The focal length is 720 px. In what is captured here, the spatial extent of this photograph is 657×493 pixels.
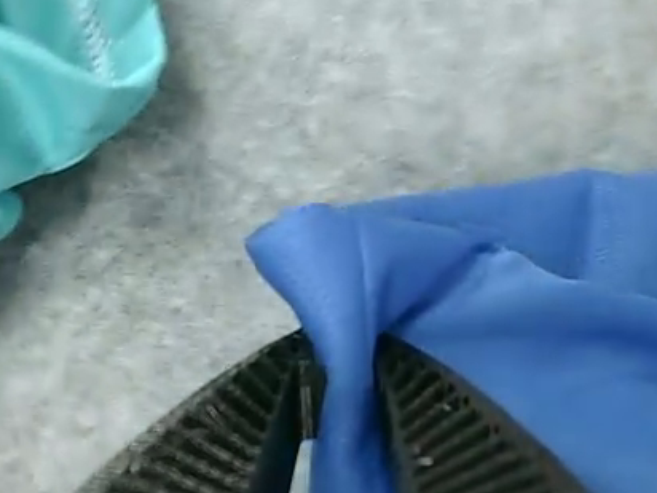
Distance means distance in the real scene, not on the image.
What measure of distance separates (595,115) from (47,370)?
0.486 ft

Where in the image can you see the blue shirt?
(576, 313)

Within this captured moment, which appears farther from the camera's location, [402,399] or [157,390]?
[157,390]

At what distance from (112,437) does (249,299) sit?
1.76 inches

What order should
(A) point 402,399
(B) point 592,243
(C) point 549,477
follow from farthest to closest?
(B) point 592,243, (A) point 402,399, (C) point 549,477

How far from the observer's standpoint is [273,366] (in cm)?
11.8

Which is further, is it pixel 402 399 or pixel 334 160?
pixel 334 160

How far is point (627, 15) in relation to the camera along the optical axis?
0.183 metres

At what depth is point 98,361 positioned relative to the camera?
0.577 ft

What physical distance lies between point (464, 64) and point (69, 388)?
0.407 feet

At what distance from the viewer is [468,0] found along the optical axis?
0.181 m

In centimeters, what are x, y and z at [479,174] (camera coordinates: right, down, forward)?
(3.9, -1.8, 18.4)

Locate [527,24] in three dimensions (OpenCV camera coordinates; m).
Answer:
(0.051, -0.057, 0.182)

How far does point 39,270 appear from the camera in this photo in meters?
0.175

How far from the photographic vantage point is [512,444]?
0.319ft

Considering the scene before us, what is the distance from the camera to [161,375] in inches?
6.96

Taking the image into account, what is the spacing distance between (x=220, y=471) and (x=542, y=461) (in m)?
0.041

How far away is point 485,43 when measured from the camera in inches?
7.16
